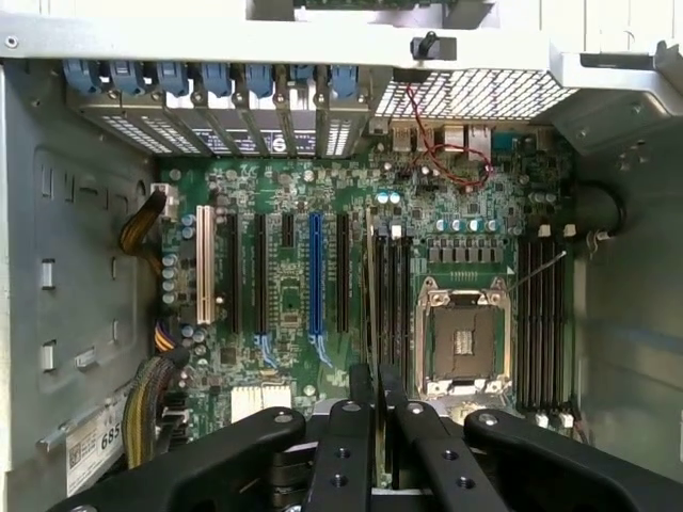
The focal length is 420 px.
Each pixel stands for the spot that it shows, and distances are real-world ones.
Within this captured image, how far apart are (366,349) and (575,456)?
246 millimetres

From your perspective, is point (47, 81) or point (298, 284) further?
point (298, 284)

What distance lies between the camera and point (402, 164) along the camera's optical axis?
32.9cm

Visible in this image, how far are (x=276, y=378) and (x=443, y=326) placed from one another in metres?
0.136

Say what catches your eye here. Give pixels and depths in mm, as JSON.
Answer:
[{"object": "ram", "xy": [372, 289], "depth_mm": 322}, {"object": "processor socket", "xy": [461, 340], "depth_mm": 333}]

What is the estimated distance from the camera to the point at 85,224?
22.7 cm

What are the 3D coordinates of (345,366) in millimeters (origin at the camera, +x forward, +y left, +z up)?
(329, -4, -83)

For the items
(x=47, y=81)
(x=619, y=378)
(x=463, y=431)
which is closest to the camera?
(x=463, y=431)

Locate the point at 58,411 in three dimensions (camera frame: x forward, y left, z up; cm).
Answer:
(20.3, 13.8, -7.4)

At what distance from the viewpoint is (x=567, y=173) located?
340 mm

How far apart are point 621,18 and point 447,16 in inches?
6.60

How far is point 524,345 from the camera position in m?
0.336

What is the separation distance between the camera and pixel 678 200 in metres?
0.239

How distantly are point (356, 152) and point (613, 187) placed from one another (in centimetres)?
18.6

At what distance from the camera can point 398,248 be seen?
32.5cm

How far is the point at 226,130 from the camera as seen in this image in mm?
253

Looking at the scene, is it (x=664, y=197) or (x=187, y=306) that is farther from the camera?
(x=187, y=306)

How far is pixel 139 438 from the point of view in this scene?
0.238 metres
